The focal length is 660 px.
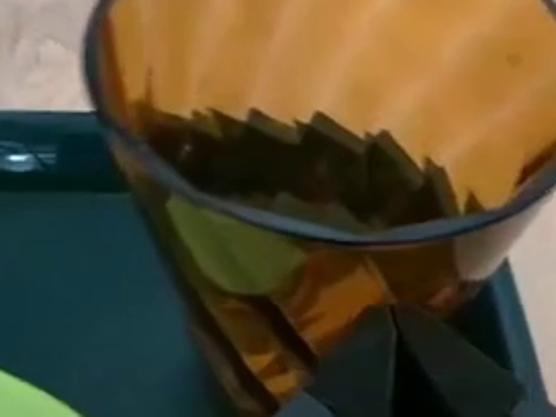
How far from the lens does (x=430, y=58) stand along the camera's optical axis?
0.140 metres

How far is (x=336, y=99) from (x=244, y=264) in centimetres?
6.2

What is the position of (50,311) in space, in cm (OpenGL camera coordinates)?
(-6.9, -3.2, -20.5)

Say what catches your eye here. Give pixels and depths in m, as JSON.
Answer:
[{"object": "cup", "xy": [276, 328], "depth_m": 0.116}]

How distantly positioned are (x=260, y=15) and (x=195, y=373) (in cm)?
10.6

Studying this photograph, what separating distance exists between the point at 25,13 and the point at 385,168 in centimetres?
21.6

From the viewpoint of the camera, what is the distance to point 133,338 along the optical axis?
0.659 feet

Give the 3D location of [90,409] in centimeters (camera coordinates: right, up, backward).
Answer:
(-5.2, -5.6, -18.6)

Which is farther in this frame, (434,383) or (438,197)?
(438,197)

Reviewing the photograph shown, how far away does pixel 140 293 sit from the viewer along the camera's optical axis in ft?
0.692

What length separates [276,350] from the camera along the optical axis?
0.124m

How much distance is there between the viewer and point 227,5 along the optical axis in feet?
0.451

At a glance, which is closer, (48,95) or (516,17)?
(516,17)

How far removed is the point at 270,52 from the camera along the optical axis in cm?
14.7

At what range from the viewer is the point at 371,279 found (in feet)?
0.326

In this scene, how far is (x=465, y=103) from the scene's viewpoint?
0.450 ft

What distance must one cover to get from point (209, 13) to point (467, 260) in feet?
0.239
